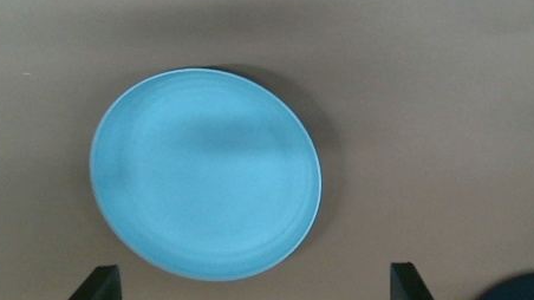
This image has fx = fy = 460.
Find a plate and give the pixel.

x=204, y=173

